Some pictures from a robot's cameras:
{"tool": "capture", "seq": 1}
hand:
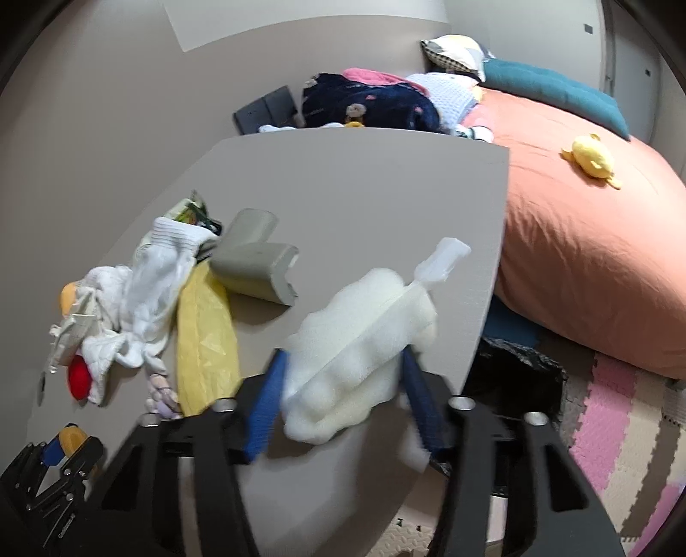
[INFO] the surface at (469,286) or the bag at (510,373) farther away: The bag at (510,373).
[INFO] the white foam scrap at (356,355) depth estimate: 0.106 m.
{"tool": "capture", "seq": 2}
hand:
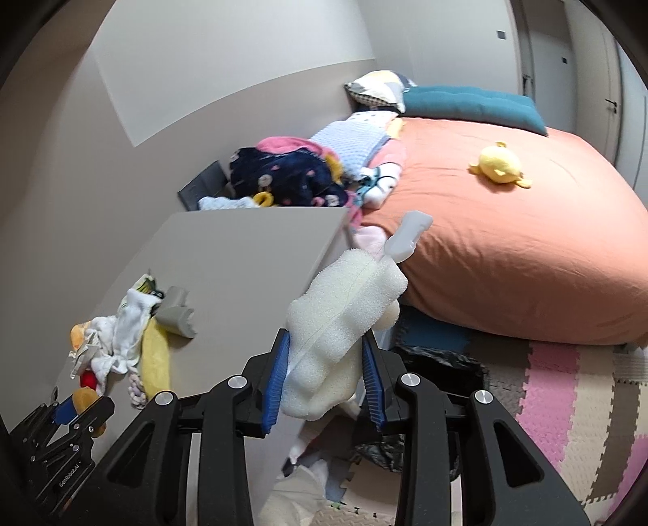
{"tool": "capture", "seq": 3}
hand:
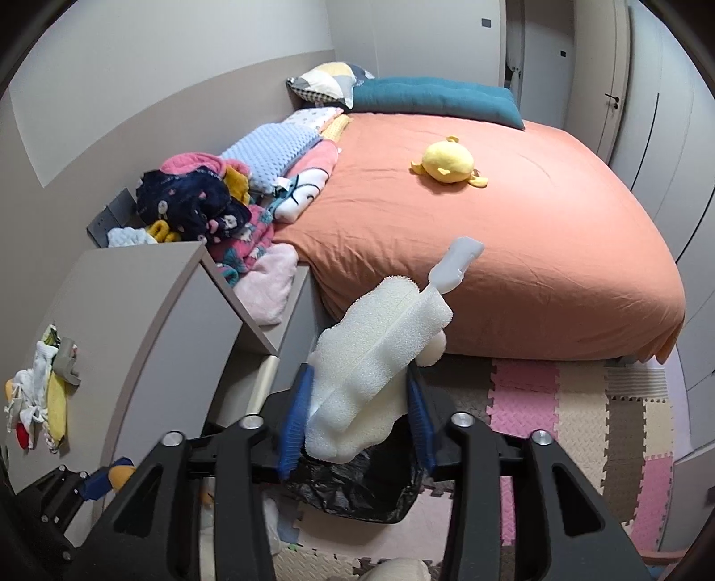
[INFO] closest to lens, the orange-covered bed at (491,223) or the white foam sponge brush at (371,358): The white foam sponge brush.
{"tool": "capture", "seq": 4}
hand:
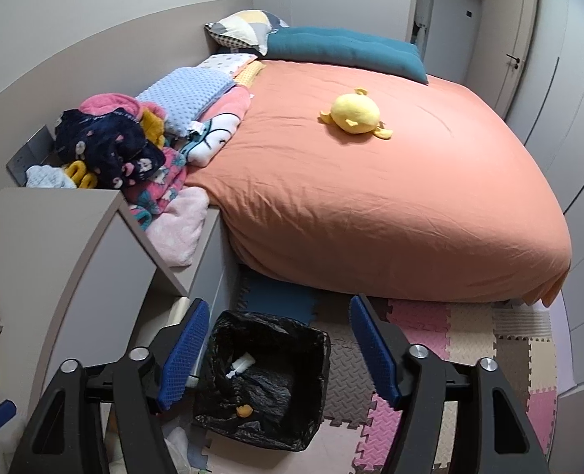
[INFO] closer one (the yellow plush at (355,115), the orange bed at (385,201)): The orange bed.
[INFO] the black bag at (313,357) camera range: 0.707 m.
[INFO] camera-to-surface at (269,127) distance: 0.877 m.
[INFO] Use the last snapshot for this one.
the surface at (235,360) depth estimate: 0.806 m.
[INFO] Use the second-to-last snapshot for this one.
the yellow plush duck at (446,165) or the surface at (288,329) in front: The surface at (288,329).
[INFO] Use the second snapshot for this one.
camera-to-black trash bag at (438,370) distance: 0.673 m.
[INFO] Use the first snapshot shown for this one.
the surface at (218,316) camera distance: 0.151 m.
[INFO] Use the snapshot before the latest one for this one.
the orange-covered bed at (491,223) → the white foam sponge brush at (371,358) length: 0.762 m.
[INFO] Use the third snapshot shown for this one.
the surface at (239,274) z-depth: 0.637 m.
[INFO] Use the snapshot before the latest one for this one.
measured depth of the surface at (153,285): 0.292 m.
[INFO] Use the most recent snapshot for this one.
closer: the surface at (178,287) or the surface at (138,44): The surface at (178,287).
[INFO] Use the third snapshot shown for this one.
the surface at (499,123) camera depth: 1.264 m.
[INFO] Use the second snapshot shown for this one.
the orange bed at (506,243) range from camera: 0.590 m.
